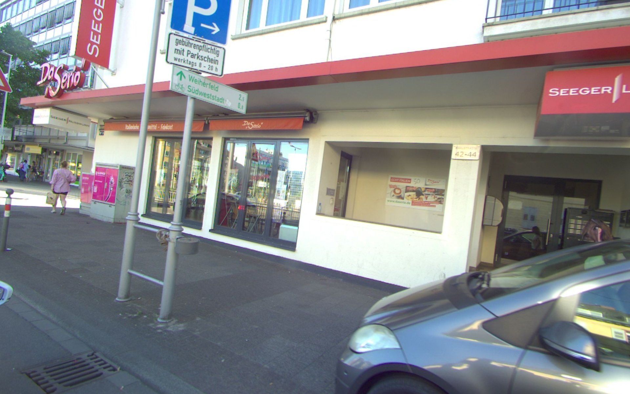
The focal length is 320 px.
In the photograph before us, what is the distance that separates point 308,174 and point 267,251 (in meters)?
1.95

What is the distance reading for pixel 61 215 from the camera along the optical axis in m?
10.2

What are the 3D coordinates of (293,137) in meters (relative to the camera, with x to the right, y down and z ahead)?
(-0.52, -1.46, 7.24)

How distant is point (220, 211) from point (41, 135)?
1327 inches

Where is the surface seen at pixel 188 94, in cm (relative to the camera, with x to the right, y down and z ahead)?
(-135, -113, 341)

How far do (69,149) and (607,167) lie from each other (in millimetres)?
32821

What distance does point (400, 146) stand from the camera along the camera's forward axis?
6.25 meters

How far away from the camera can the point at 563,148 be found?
4888mm

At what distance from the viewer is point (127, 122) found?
32.4ft

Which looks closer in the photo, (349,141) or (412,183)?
(349,141)

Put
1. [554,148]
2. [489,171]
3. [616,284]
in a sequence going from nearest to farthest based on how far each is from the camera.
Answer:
1. [616,284]
2. [554,148]
3. [489,171]

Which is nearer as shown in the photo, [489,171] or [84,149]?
[489,171]

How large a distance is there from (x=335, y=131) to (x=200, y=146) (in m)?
9.82

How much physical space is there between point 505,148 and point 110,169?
1054 cm

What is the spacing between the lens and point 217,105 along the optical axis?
3.66 meters

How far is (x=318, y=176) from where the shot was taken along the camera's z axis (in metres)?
6.87

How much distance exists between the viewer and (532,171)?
8007 millimetres

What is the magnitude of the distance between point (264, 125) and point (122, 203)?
5.77 meters

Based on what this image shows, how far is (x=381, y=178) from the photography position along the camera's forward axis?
8279mm

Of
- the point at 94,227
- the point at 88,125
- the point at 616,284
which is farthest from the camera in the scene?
the point at 88,125

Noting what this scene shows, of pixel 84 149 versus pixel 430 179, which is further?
pixel 84 149

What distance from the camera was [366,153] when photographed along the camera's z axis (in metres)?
8.52

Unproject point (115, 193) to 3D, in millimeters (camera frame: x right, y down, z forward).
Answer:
(-6055, -353, 9773)
